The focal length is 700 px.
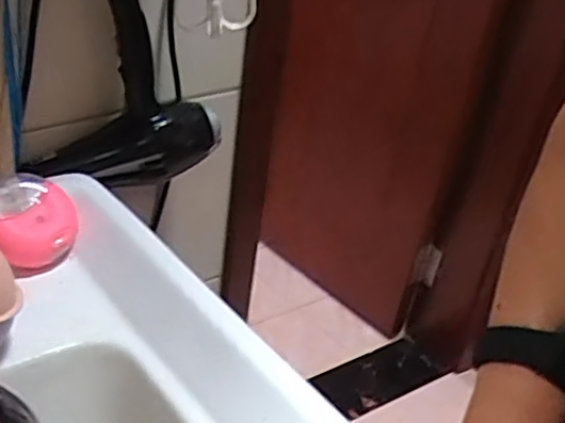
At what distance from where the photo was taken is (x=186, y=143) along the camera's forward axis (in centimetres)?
83.6

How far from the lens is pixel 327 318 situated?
6.457 feet

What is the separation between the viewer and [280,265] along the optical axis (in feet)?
6.74

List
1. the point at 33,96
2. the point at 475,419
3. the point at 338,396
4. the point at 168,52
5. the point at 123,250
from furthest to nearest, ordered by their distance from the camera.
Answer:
the point at 338,396 > the point at 168,52 > the point at 33,96 > the point at 123,250 > the point at 475,419

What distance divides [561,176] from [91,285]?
0.41 meters

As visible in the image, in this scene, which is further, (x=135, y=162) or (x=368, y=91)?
(x=368, y=91)

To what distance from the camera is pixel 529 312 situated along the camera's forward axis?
45.4 centimetres

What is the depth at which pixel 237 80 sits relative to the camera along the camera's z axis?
0.95 m

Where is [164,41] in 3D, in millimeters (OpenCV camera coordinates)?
(-142, -201, 849)

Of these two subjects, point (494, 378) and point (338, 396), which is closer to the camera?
point (494, 378)

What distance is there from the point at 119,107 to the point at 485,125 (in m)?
0.91

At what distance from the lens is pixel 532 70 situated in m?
1.47

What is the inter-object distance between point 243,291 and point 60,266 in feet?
1.81

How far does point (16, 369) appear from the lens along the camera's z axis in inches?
21.76

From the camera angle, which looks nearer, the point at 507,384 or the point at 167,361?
the point at 507,384

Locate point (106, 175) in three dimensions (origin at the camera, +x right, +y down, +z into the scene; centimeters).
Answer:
(-20.3, -4.3, 79.5)

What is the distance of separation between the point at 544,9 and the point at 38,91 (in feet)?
3.30

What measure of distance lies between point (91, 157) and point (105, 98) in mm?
93

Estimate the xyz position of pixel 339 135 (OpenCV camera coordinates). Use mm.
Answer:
(144, -197, 1969)

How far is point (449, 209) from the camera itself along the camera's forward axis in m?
1.66

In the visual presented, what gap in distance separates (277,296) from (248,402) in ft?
4.84

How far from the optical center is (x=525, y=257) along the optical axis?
1.486 feet

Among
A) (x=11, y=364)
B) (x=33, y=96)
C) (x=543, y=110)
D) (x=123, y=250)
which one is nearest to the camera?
(x=11, y=364)
